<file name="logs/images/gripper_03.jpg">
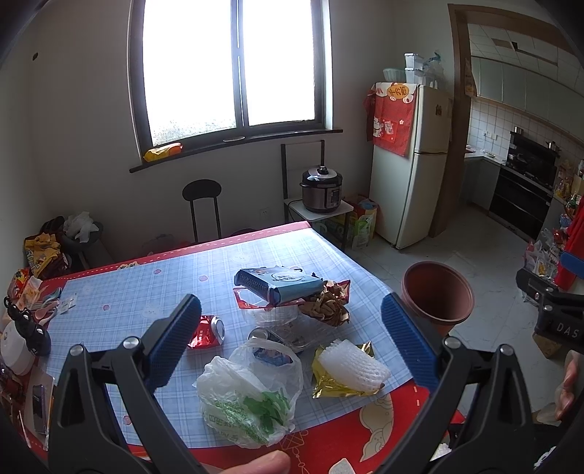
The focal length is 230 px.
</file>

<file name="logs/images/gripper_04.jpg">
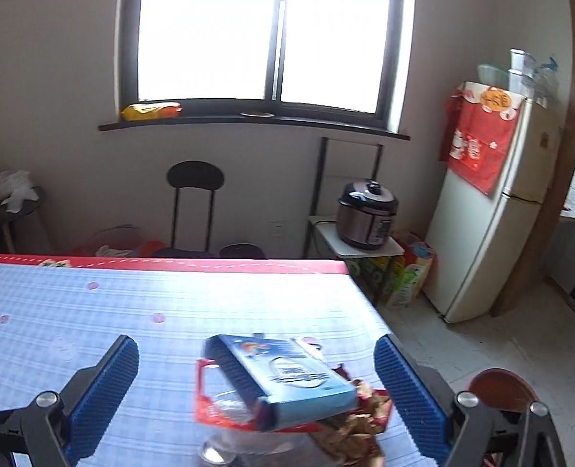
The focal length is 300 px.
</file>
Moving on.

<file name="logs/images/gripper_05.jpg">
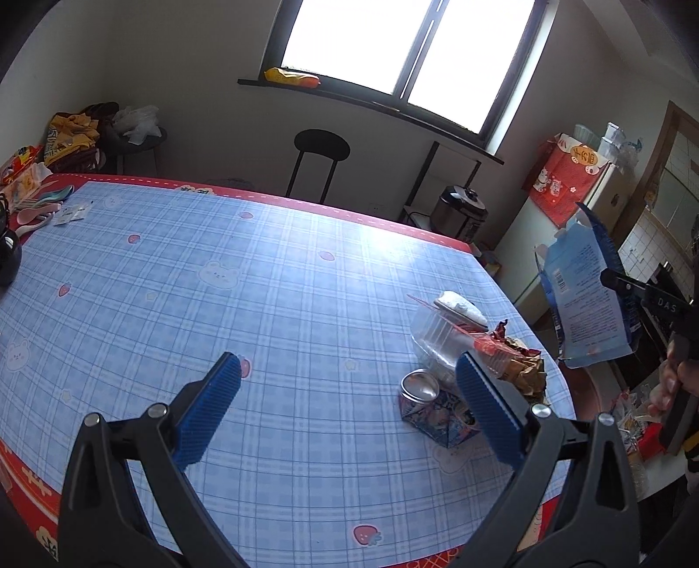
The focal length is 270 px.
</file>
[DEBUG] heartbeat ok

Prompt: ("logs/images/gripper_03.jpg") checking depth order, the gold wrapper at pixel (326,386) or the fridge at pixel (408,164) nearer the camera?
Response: the gold wrapper

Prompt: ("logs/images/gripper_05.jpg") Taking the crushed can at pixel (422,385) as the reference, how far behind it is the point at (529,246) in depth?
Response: 116.7 centimeters

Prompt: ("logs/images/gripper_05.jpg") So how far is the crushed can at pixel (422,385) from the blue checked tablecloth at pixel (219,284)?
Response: 30.9 centimeters

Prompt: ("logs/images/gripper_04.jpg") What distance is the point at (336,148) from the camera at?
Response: 147.4 centimeters

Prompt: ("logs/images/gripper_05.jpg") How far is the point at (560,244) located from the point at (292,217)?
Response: 47.2 centimeters

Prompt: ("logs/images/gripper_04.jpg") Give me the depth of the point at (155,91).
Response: 118.2 centimeters

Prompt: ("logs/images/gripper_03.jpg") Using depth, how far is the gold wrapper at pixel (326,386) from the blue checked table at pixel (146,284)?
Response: 59.1 centimeters

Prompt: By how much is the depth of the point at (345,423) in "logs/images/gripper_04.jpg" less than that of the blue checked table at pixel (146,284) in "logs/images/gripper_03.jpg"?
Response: 33.1 centimeters

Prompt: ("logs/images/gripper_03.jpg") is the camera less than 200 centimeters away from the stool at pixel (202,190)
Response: yep

